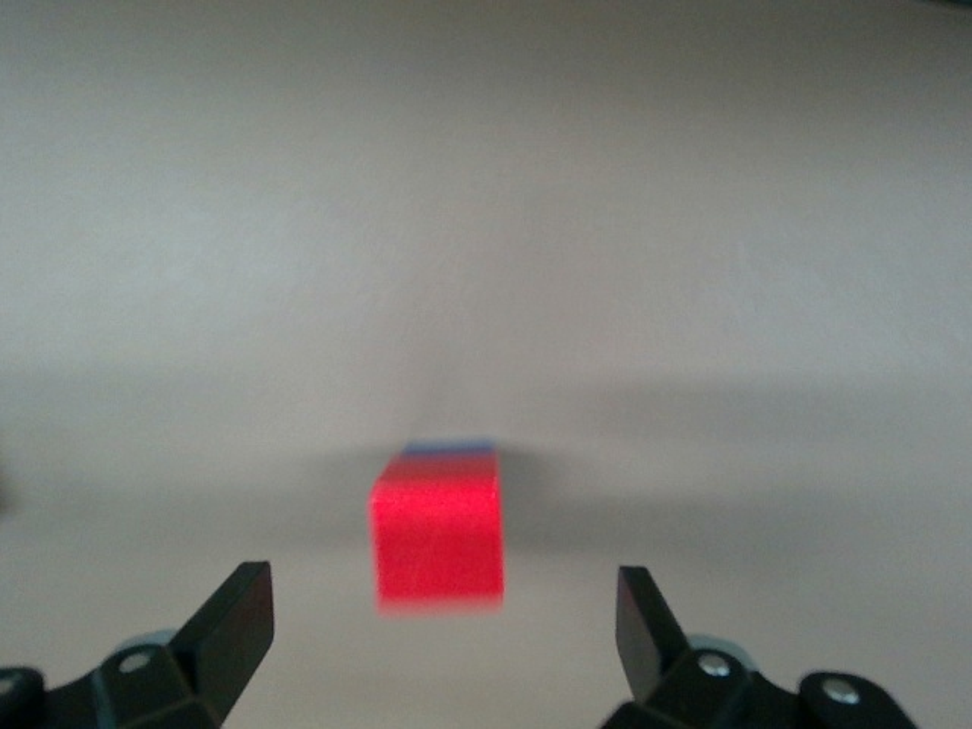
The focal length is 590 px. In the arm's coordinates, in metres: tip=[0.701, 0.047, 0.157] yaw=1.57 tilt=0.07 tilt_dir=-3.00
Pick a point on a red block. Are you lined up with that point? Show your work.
Red block: pixel (439, 541)
Going straight down, the gripper lands at: (462, 514)
Gap right in the image ≈ -0.008 m
Gap up in the image ≈ -0.010 m
Image right, in the arm's axes = (cos(yaw), sin(yaw)) = (cos(1.57), sin(1.57)) = (0.001, 1.000)
Image up, in the arm's axes = (-sin(yaw), cos(yaw)) = (-1.000, 0.001)
Move = gap right · image right + gap up · image up = -0.008 · (0.001, 1.000) + (-0.010) · (-1.000, 0.001) = (0.010, -0.008) m
New position = tip + move = (0.701, 0.047) + (0.010, -0.008) = (0.711, 0.039) m
Distance to move = √(0.010² + (-0.008)²) = 0.013 m
Lined up (within 0.02 m)? 0.013 < 0.02, so yes
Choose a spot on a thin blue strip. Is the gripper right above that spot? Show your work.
Thin blue strip: pixel (448, 447)
Going straight down, the gripper lands at: (462, 514)
Gap right in the image ≈ -0.011 m
Gap up in the image ≈ 0.010 m
Image right, in the arm's axes = (cos(yaw), sin(yaw)) = (cos(1.57), sin(1.57)) = (0.001, 1.000)
Image up, in the arm's axes = (-sin(yaw), cos(yaw)) = (-1.000, 0.001)
Move = gap right · image right + gap up · image up = -0.011 · (0.001, 1.000) + 0.010 · (-1.000, 0.001) = (-0.010, -0.011) m
New position = tip + move = (0.701, 0.047) + (-0.010, -0.011) = (0.691, 0.036) m
Distance to move = √((-0.010)² + (-0.011)²) = 0.015 m
Lined up (within 0.02 m)? 0.015 < 0.02, so yes
